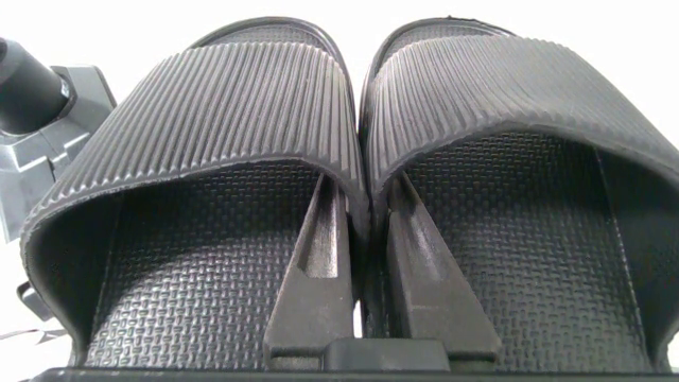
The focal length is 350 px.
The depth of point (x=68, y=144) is 13.8 inches.
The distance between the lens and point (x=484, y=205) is 4.5 inches.
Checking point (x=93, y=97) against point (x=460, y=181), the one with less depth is point (x=460, y=181).
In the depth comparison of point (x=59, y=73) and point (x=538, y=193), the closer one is point (x=538, y=193).
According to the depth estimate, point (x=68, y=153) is 13.7 inches from the camera.
